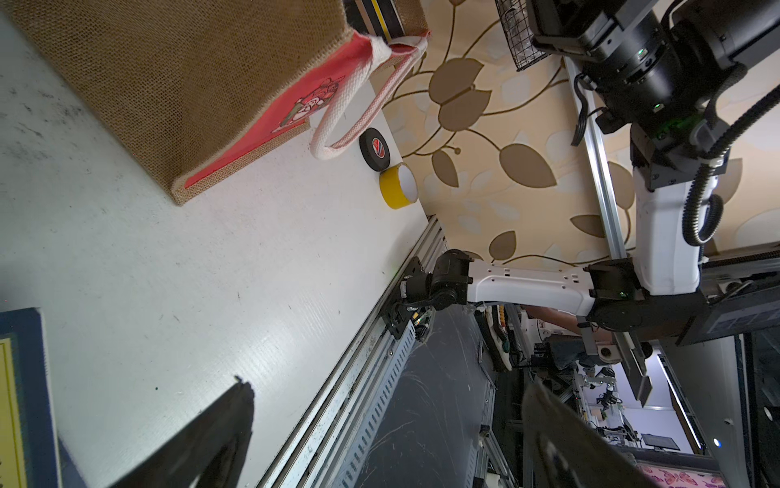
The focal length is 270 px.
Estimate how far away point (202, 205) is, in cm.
29.9
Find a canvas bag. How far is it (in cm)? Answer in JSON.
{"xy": [204, 80], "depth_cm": 21.4}
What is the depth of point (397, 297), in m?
0.552
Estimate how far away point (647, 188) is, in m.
0.295
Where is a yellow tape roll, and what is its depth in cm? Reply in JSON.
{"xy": [396, 178], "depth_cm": 58.1}
